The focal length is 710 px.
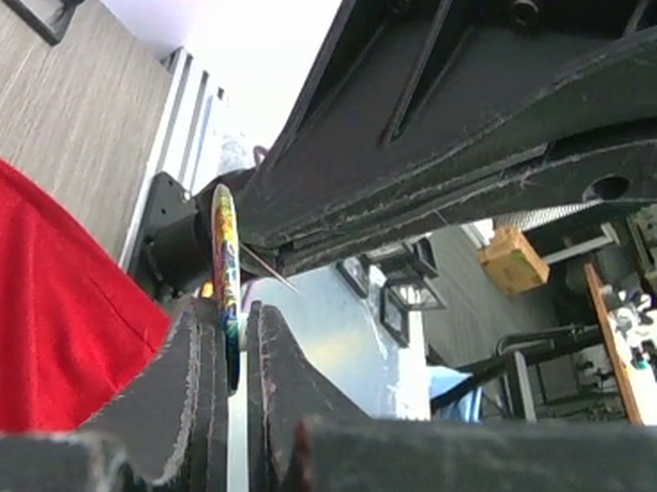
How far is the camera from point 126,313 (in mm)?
556

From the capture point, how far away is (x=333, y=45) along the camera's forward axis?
6.42 inches

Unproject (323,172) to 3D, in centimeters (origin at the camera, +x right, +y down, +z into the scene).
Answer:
(-0.1, -1.5, 14.8)

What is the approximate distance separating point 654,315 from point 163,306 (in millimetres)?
2995

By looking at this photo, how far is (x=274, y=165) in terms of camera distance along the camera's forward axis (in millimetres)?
152

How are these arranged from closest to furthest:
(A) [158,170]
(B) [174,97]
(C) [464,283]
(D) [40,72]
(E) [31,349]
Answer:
(E) [31,349], (D) [40,72], (A) [158,170], (B) [174,97], (C) [464,283]

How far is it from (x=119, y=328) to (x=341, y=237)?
0.436 m

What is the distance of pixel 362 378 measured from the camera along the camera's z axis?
2.972 feet

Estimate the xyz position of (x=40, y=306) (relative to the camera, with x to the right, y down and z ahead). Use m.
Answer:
(-0.209, 0.044, 0.492)

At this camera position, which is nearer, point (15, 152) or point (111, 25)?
point (15, 152)

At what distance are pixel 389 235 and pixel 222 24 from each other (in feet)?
2.319

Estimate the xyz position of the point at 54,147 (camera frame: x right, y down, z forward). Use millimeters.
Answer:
(-232, -84, 573)

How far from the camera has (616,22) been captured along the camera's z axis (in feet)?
0.491

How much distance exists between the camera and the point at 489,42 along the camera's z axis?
0.159m

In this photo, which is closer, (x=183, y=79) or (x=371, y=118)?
(x=371, y=118)

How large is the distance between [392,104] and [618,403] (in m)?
4.142

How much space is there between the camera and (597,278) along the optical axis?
3.333 m

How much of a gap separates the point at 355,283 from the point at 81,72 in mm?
482

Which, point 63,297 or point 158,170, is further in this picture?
point 158,170

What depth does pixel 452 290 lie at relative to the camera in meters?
3.978

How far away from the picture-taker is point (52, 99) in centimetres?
59.2

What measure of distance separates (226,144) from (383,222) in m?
0.703

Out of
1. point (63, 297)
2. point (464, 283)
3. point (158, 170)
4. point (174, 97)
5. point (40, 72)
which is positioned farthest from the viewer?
point (464, 283)
